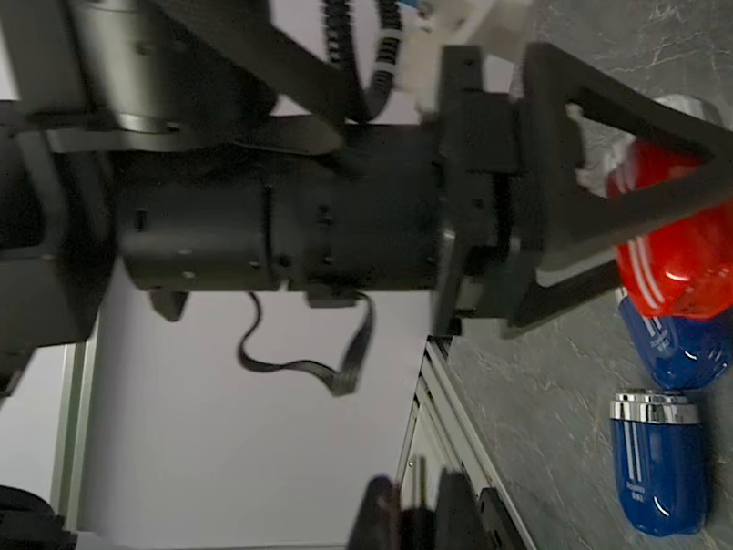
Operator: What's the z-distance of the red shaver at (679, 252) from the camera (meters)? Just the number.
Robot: 0.183
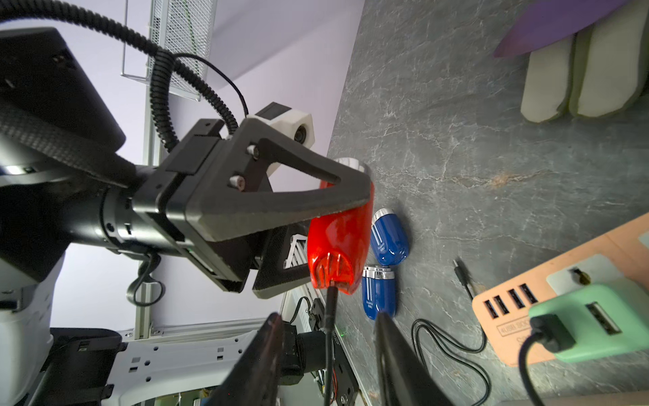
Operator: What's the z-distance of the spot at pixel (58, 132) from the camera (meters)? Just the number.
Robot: 0.100
